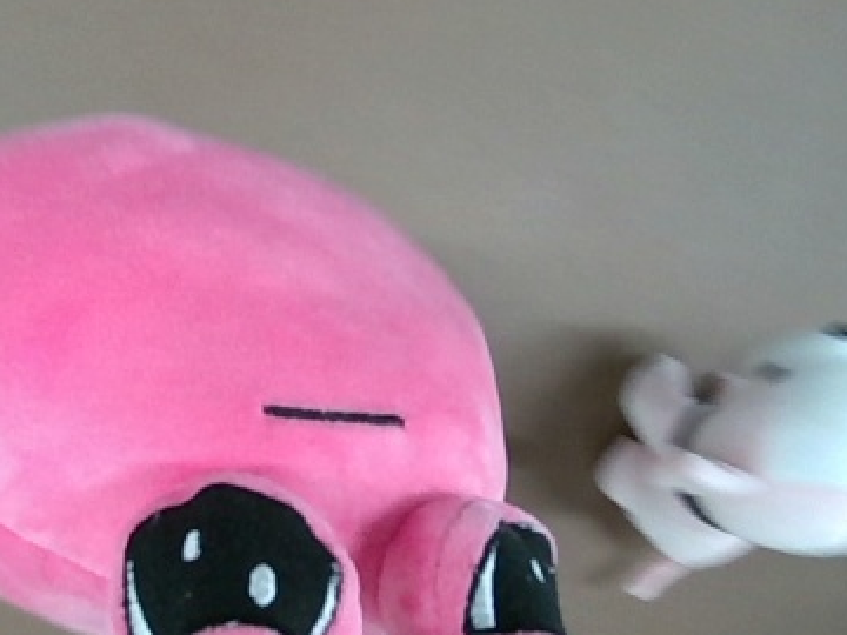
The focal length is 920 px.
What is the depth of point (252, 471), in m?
0.185
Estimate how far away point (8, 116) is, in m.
0.468
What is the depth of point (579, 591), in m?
0.579
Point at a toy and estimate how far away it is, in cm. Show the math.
Pixel: (810, 455)
Edges: (767, 346), (813, 553)
Apparent size = √((813 - 767)² + (553 - 346)²) = 212 px
Actual size ≈ 10.2 cm
Depth = focal length · actual size / apparent size = 920 · 10.2 / 212 = 44.3 cm
